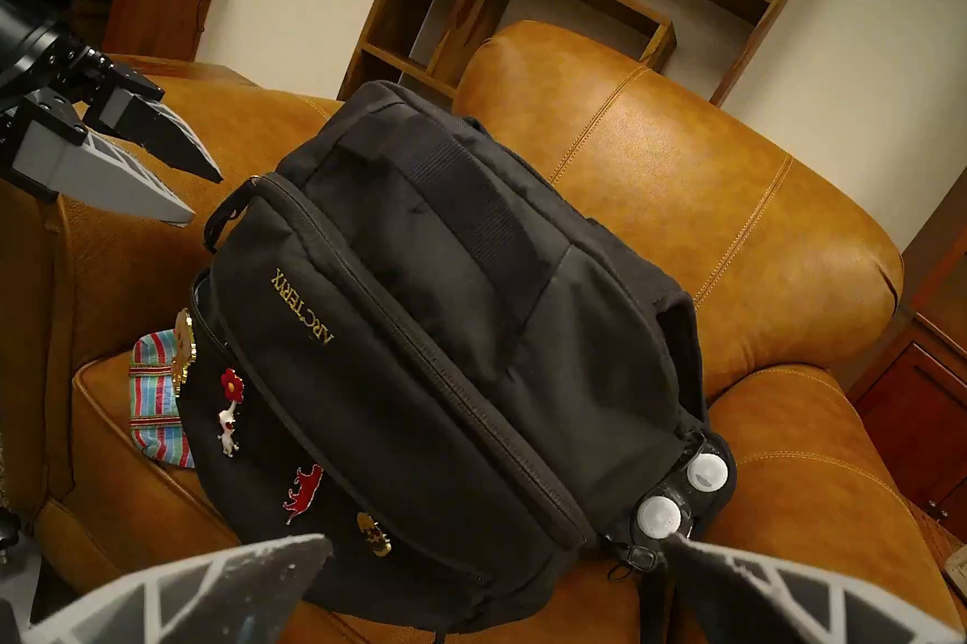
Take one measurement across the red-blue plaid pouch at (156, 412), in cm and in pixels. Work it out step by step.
Actual size ≈ 9.4 cm
Endpoints: (147, 335), (163, 462)
Size in pixels = √((163 − 147)² + (462 − 335)²) = 128 px
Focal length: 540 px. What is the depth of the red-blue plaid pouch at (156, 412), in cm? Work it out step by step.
Distance from the camera = focal length × actual size / size in pixels = 540 × 9.4 / 128 = 39.7 cm
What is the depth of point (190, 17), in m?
2.033
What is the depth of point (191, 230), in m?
0.437
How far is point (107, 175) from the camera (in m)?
0.236
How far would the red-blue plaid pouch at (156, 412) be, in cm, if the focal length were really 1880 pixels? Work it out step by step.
Distance from the camera = focal length × actual size / size in pixels = 1880 × 9.4 / 128 = 138.1 cm
